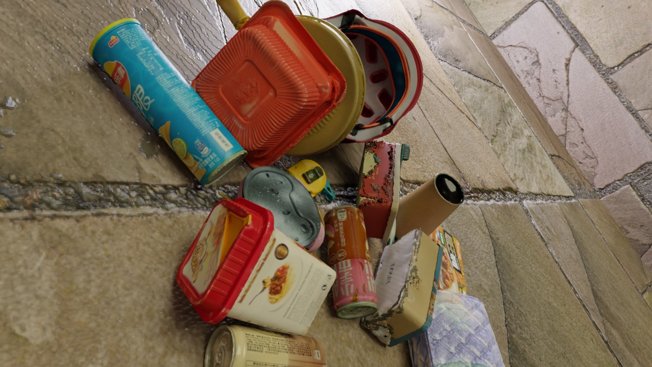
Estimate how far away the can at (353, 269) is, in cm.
64.1
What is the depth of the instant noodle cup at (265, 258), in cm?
47.8
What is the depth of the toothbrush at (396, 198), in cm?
77.9
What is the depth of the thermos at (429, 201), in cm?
79.4
